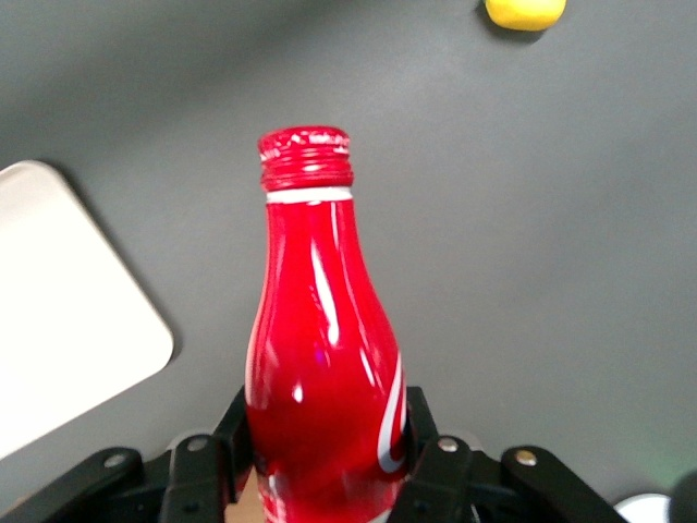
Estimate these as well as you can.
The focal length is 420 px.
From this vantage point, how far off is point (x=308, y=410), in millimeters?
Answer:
Its depth is about 112 millimeters.
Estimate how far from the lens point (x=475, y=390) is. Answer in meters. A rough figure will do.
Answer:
It's roughly 0.52 meters from the lens.
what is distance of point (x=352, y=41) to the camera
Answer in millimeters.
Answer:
Around 427 millimeters.
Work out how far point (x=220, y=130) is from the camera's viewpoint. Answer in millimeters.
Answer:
Maybe 462 millimeters.
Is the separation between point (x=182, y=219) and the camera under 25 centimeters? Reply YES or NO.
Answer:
NO
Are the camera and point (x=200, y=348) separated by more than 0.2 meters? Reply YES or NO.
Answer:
YES
